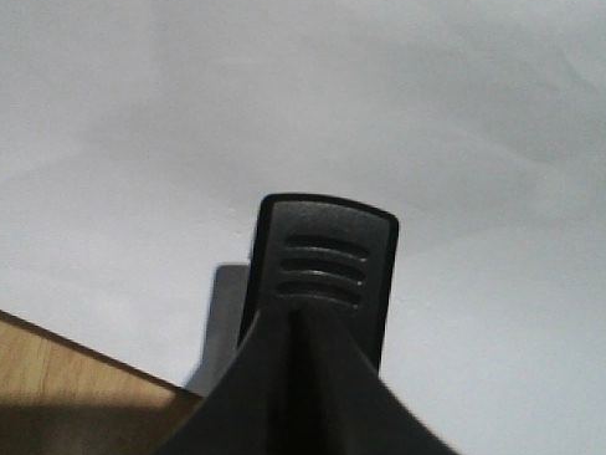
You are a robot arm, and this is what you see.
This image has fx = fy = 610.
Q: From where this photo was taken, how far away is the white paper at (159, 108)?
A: About 19.7 centimeters
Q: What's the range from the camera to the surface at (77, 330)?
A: About 18.4 centimeters
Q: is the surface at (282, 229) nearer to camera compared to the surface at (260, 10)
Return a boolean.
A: True
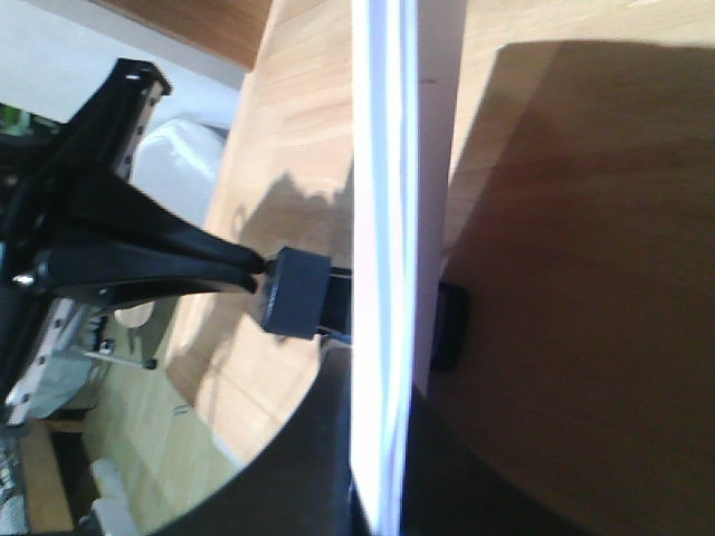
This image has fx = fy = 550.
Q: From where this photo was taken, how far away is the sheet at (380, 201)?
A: About 8.0 centimeters
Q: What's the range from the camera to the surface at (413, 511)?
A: About 6.2 centimeters
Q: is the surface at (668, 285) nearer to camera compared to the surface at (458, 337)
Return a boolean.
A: True
